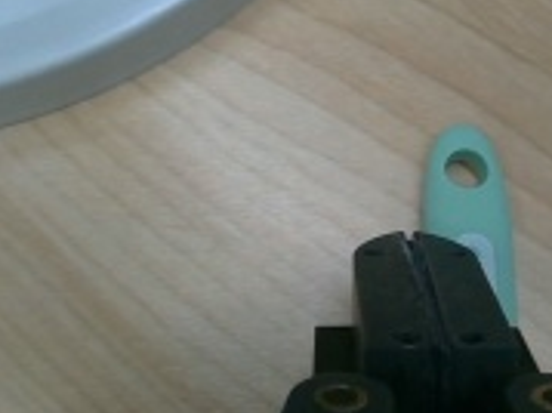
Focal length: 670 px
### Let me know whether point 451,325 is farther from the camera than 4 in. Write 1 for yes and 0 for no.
0

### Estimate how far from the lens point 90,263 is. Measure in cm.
11.9

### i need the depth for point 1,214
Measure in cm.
12.2

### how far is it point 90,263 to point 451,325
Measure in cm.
6.7

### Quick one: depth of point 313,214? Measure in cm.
11.9

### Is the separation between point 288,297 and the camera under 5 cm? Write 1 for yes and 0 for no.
0

